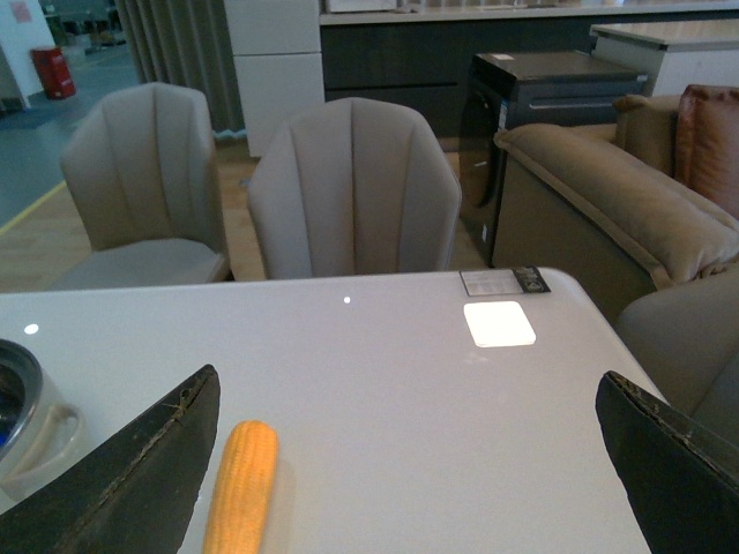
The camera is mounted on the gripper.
Input: Which one is farther, camera-wise: point (x=360, y=117) or point (x=577, y=342)?
Output: Between point (x=360, y=117) and point (x=577, y=342), the more distant from the lens is point (x=360, y=117).
Input: How far is point (x=360, y=117) located from point (x=442, y=163)?
Output: The actual distance between point (x=360, y=117) and point (x=442, y=163) is close to 20.9cm.
Input: what is distance of point (x=403, y=416) to the camera
Output: The range from the camera to point (x=403, y=416) is 53.4cm.
